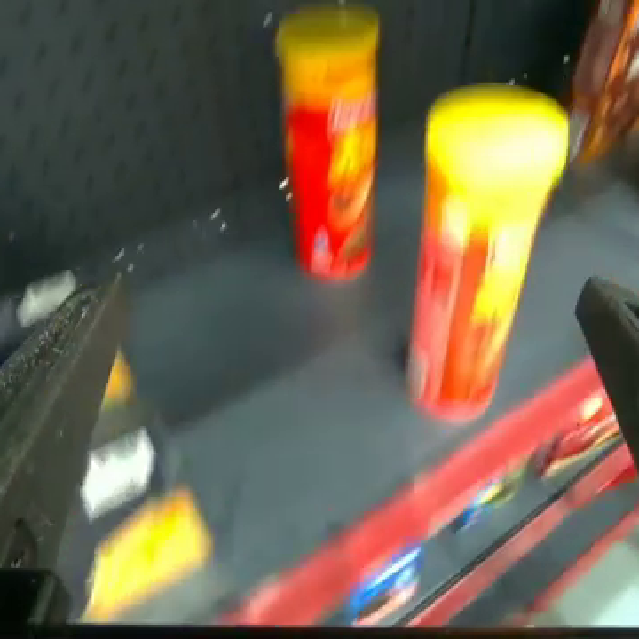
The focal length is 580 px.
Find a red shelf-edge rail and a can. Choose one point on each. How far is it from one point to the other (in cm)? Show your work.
Red shelf-edge rail: pixel (297, 597), depth ~ 35.5 cm
Can: pixel (329, 34), depth ~ 38.7 cm
Gap in the image plane ~ 36.1 cm
Depth gap = 38.7 - 35.5 = 3.2 cm
Straight-line distance = sqrt(gap in the image plane**2 + depth gap**2) = sqrt(36.1**2 + 3.2**2) = 36.2 cm
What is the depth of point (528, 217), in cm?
29.0
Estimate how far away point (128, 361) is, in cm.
46.9
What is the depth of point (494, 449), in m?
0.417
